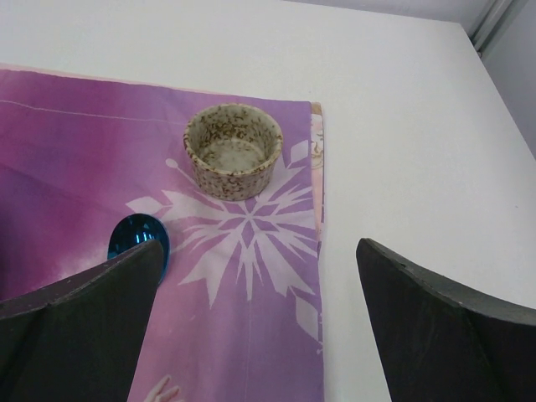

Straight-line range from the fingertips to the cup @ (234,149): 14.6 cm.
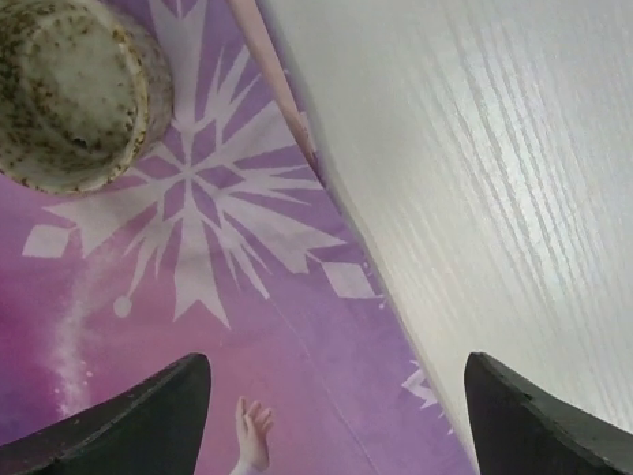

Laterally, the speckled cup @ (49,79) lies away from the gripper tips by 11.5 cm left.
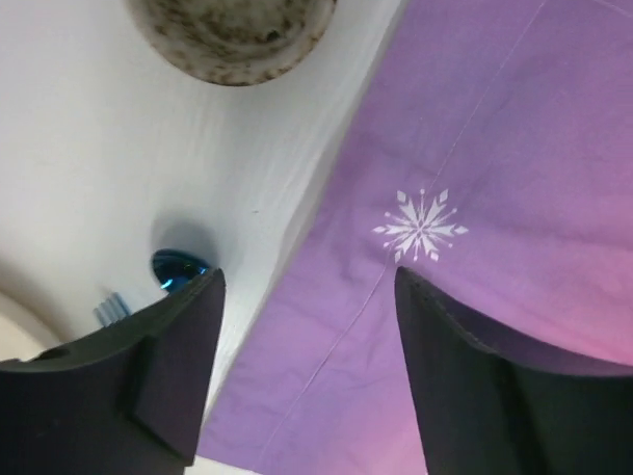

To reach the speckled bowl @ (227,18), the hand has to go left.
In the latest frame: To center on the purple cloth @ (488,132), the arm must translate right.
